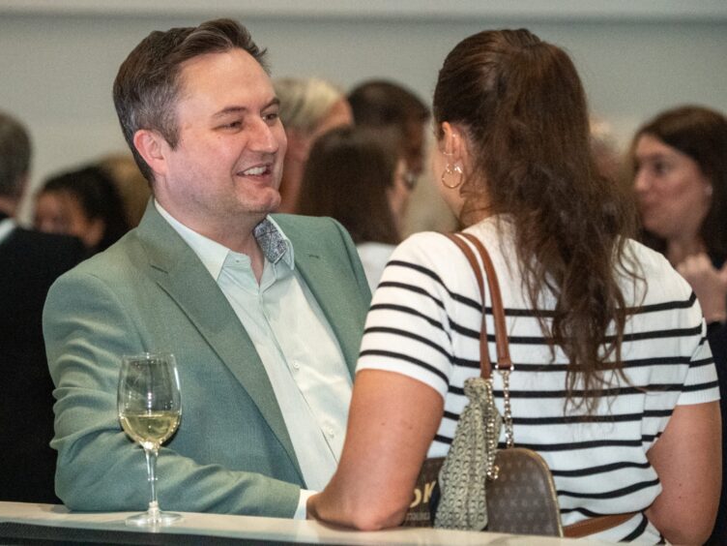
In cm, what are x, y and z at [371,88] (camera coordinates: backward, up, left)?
(-934, 73, -3)

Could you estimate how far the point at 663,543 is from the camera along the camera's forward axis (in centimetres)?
434

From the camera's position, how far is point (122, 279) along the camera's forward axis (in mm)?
4716

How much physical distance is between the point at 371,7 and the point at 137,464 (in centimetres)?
984

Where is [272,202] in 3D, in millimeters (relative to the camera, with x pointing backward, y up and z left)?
(-5163, 153, 200)

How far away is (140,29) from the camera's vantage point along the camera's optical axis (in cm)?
1401

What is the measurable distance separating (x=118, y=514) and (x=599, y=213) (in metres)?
0.99

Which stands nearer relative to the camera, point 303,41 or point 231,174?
point 231,174

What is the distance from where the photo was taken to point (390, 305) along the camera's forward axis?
3.74 m

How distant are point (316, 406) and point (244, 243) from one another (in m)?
0.52

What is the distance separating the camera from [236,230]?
5.28 m

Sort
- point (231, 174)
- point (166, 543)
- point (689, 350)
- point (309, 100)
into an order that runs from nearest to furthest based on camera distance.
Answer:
1. point (166, 543)
2. point (689, 350)
3. point (231, 174)
4. point (309, 100)

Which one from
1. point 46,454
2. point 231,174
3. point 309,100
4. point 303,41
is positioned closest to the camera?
point 231,174

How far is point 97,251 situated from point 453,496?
17.8ft

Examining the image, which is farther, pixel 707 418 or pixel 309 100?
pixel 309 100

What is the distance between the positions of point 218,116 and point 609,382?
1.52 m

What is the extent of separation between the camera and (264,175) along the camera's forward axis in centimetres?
523

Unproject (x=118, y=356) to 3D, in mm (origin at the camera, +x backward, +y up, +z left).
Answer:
(-4509, -160, 468)

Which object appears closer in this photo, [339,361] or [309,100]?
[339,361]

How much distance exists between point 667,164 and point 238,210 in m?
3.53

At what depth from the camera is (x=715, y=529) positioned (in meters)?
6.19

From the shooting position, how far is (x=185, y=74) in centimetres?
515

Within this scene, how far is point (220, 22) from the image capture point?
17.6ft
